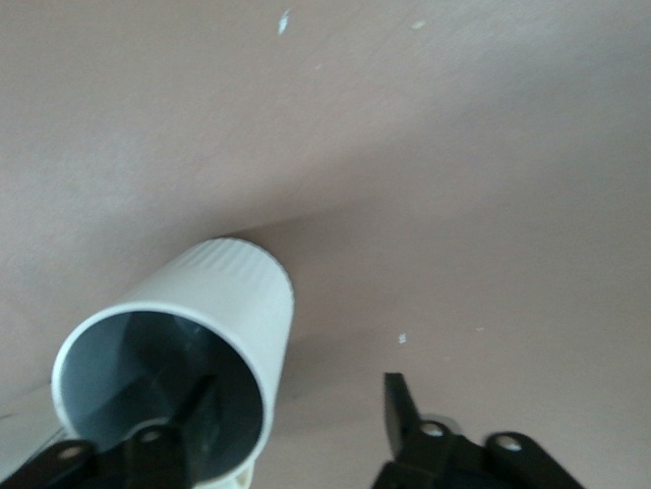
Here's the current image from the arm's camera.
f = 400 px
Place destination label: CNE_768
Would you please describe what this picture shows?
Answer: A white, cup-like container with a dark inside lies on a plain beige-grey surface with a few small pale specks, while two black gripper fingers reach in from the bottom edge.
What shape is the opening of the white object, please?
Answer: The opening is round.
Does the gap between the lens and the cup at (239, 289) exceed 30 centimetres? Answer yes or no.
Answer: No
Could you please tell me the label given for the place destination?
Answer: The place destination label is CNE_768.
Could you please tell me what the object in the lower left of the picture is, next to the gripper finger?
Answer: It is a white cup-like container with a dark interior, lying on its side.
Camera distance of the surface at (3, 362)? A rough figure will do. Don't use digits.
Answer: Twenty-five centimetres
